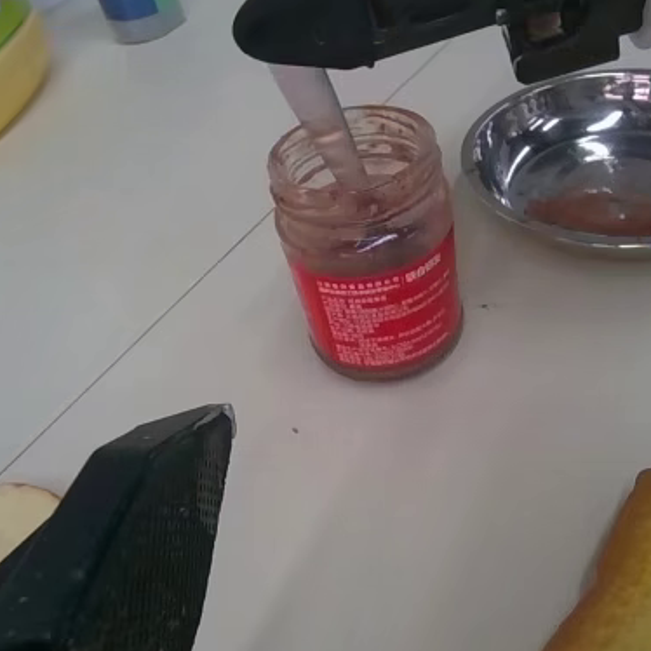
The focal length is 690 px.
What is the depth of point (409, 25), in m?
0.17
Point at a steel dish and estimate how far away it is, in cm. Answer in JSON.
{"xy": [632, 157], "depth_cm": 32.3}
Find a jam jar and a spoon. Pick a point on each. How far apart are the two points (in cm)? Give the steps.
Jam jar: at (366, 242), depth ≈ 20.5 cm
Spoon: at (315, 107), depth ≈ 19.3 cm
Offset in the image plane ≈ 3.9 cm
Depth offset = 20.5 - 19.3 = 1.2 cm
Straight-line distance = sqrt(offset in the image plane^2 + depth offset^2) = sqrt(3.9^2 + 1.2^2) = 4.1 cm
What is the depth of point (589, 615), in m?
0.17
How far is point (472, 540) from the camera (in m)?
0.21
